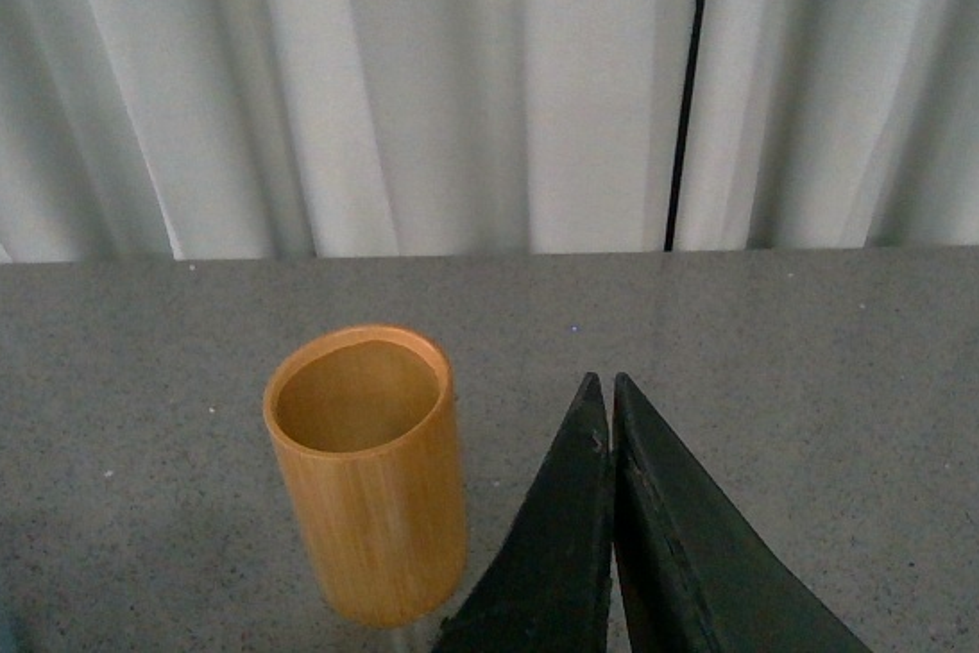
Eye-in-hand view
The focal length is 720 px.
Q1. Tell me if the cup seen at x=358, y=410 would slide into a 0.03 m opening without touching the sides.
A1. No

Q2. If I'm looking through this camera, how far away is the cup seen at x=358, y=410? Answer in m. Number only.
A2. 0.351

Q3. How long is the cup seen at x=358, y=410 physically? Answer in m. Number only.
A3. 0.145

